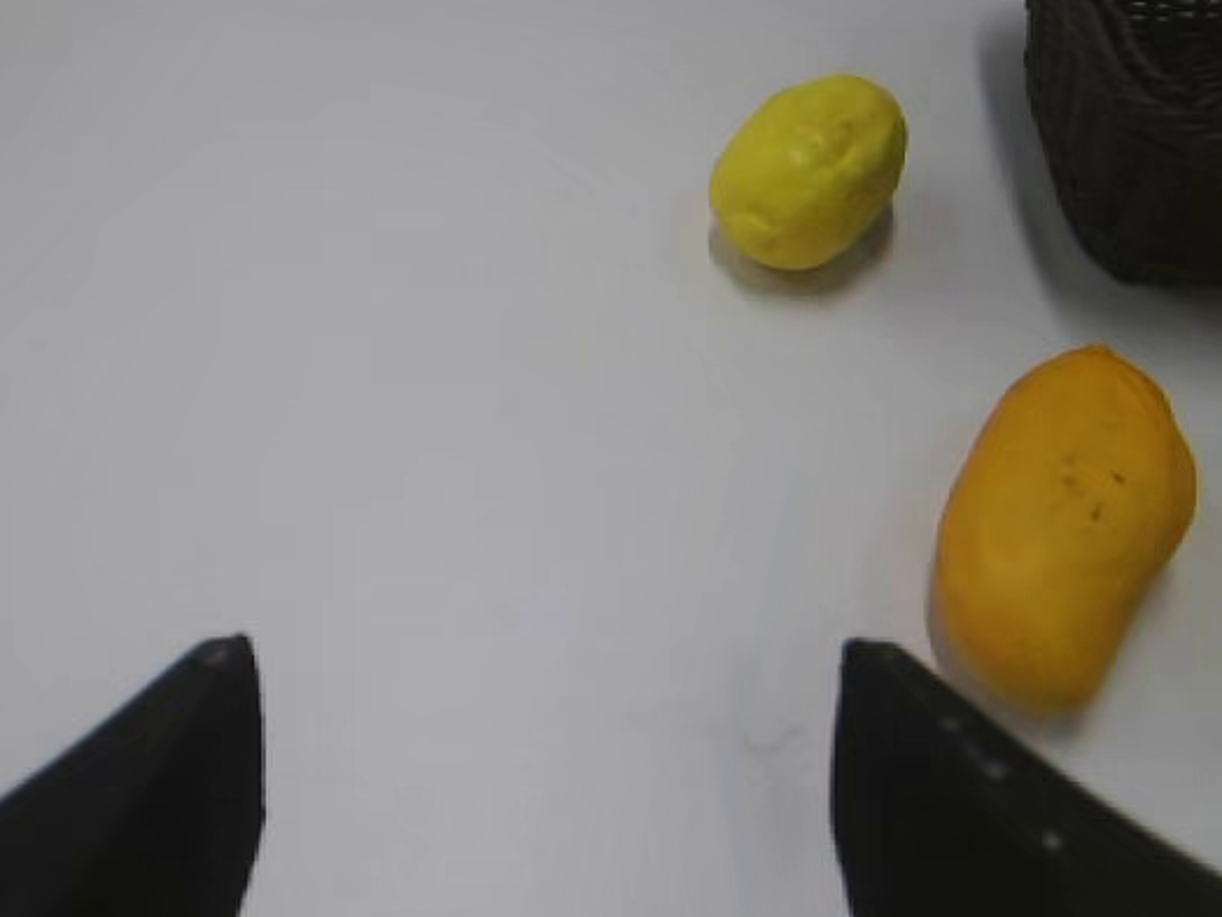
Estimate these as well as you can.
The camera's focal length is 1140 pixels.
1. Where in the image do you see the basket, and how far from the camera (in millimeters)?
[1150, 101], 369mm
2. Tell me the width of the lemon at [812, 171] in the real world.
~80mm
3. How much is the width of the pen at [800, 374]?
I don't see any pen in this image.
